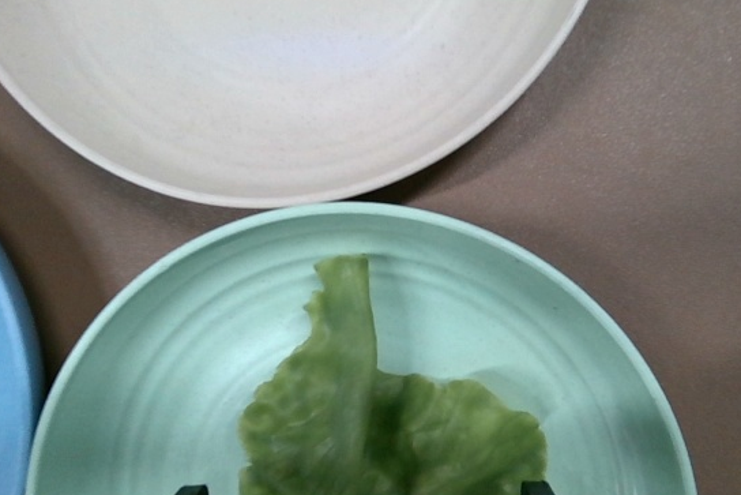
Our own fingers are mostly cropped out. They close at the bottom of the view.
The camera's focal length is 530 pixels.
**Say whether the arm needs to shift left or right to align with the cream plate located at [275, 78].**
left

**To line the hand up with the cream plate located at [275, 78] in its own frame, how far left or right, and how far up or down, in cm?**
2.9 centimetres left; 12.8 centimetres up

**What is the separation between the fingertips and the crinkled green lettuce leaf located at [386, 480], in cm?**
0.7 centimetres

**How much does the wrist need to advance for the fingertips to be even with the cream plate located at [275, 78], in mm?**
16 millimetres

